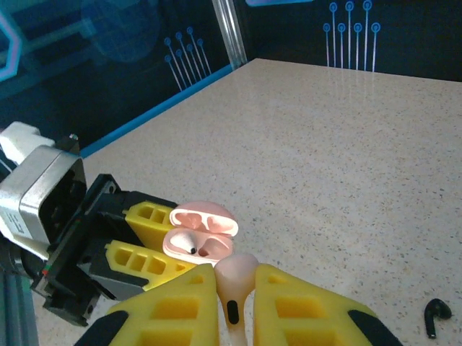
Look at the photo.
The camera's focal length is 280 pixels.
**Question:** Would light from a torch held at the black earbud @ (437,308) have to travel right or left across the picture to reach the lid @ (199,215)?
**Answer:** left

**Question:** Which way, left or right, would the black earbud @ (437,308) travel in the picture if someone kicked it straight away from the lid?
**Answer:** right

